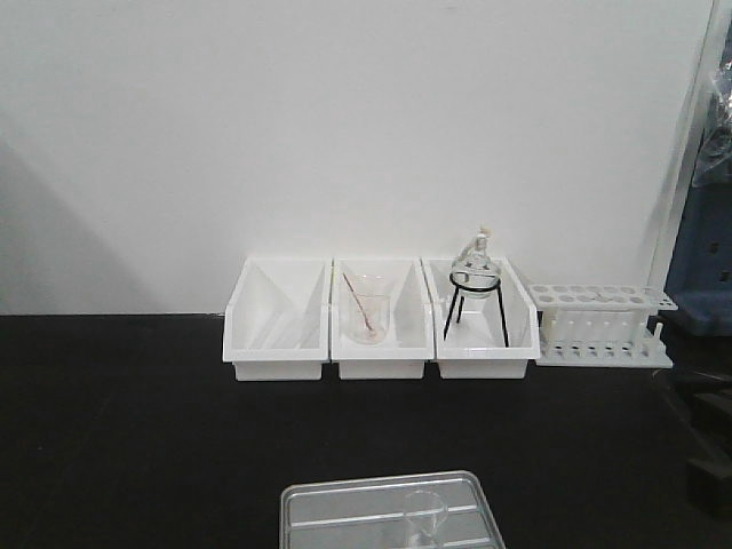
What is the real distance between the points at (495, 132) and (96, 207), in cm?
69.3
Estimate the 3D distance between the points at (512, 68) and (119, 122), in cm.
64.2
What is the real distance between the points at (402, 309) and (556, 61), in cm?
49.1
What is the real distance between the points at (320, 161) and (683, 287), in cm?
68.8
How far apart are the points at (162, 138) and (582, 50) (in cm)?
68.9
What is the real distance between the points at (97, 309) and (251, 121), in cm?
46.5
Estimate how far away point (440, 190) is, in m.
0.966
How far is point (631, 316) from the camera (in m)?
0.941
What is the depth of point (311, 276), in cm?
101.7
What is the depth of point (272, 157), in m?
0.939
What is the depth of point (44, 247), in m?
0.995
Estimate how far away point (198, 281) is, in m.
1.031
